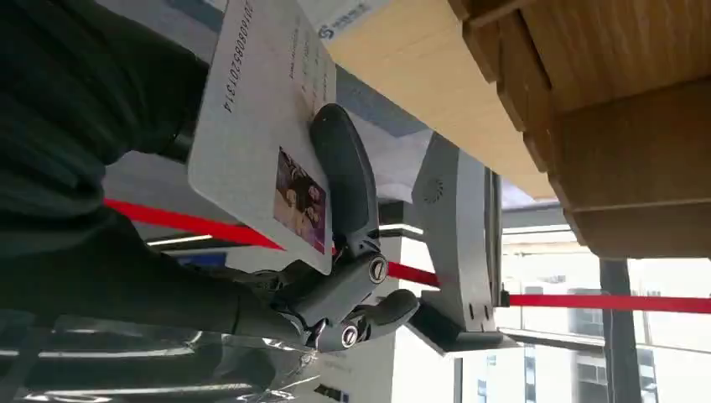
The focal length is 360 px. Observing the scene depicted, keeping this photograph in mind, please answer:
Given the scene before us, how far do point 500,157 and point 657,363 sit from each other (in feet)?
9.885

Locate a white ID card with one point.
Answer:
(269, 135)

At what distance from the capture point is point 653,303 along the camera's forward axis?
3.574 ft

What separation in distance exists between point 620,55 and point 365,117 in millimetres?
1749

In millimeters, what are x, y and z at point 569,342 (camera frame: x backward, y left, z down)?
(-2804, -1667, 1083)

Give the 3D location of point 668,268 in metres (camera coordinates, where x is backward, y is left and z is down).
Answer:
(-2.494, -2.172, 0.446)

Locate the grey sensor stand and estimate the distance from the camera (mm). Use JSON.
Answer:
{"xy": [457, 243], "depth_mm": 1171}

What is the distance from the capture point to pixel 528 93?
0.148 meters

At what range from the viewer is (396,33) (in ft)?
0.728

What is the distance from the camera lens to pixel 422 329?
41.92 inches

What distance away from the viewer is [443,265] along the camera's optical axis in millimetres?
1188

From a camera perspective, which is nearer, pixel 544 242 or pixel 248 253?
pixel 544 242

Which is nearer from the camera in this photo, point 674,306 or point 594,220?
point 594,220

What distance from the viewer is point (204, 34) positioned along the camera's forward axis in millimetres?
1362

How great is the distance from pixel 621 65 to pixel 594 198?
0.057m

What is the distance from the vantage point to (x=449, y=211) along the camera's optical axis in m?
1.215

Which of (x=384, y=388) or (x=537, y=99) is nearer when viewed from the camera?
(x=537, y=99)

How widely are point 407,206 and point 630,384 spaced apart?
6.566 feet

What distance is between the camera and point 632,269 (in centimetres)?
261.9
